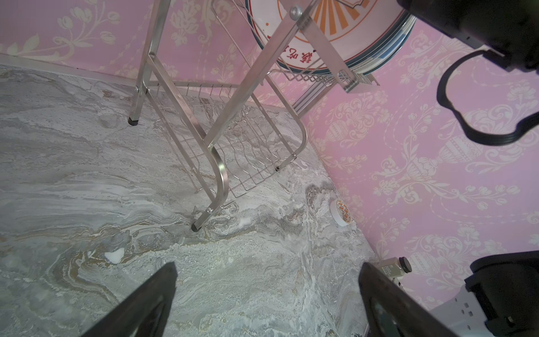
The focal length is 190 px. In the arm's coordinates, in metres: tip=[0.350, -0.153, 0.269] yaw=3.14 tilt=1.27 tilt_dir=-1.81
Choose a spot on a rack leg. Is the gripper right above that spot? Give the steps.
Rack leg: pixel (150, 49)
Going straight down, the gripper lands at: (144, 320)
Gap right in the image ≈ -0.131 m, ignoring height (the point only appears right of the landing spot because of the viewpoint)
Gap up in the image ≈ 0.271 m
Image right, in the arm's axes = (cos(yaw), sin(yaw)) = (cos(3.14), sin(3.14)) = (-1.000, 0.002)
Image up, in the arm's axes = (-sin(yaw), cos(yaw)) = (-0.002, -1.000)
Move = gap right × image right + gap up × image up = -0.131 × (-1.000, 0.002) + 0.271 × (-0.002, -1.000) = (0.130, -0.271) m
New position = tip + move = (0.350, -0.153) + (0.130, -0.271) = (0.480, -0.424) m
Distance to move = √(0.130² + (-0.271)²) = 0.301 m
Lined up (within 0.02 m)? 0.301 ≥ 0.02, so no
